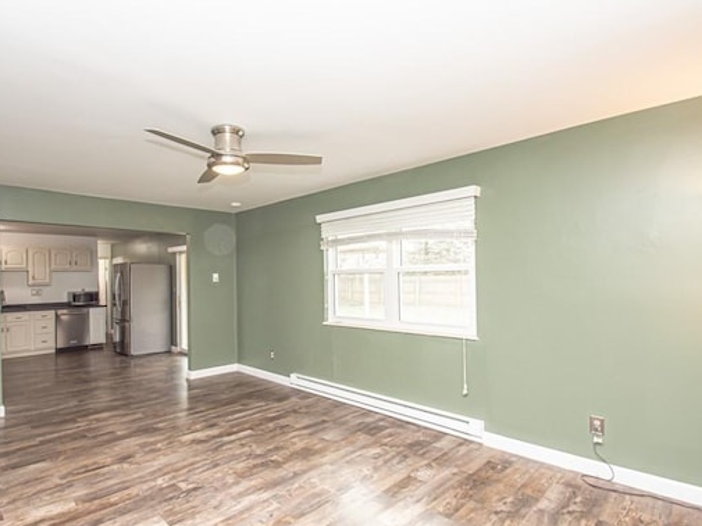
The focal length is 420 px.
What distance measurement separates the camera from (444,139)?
333 centimetres

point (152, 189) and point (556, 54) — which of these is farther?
point (152, 189)

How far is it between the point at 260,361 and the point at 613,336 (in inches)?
169

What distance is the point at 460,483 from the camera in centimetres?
288

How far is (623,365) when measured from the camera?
297 centimetres

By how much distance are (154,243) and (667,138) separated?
321 inches

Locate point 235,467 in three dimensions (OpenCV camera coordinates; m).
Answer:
(-0.87, 1.52, 3.04)

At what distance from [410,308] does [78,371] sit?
5.27 metres

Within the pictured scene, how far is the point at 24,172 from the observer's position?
3784mm

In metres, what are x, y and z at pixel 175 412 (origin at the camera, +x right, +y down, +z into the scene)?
(-1.84, 1.58, 4.24)

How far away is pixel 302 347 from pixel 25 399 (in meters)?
3.34

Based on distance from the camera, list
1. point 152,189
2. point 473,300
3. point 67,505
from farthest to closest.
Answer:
1. point 152,189
2. point 473,300
3. point 67,505

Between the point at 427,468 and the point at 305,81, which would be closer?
the point at 305,81

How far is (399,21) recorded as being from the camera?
5.84 ft

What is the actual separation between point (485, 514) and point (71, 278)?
29.5ft

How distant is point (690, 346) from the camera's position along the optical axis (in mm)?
2748

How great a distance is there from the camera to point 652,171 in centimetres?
288

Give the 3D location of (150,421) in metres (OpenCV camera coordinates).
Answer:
(-1.99, 1.57, 3.98)

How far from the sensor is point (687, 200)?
2769 millimetres

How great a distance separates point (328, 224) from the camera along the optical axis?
492 centimetres

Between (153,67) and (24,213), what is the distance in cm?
353

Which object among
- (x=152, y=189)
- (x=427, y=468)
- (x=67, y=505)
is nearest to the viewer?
(x=67, y=505)

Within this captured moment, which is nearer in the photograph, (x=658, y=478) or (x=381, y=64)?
(x=381, y=64)
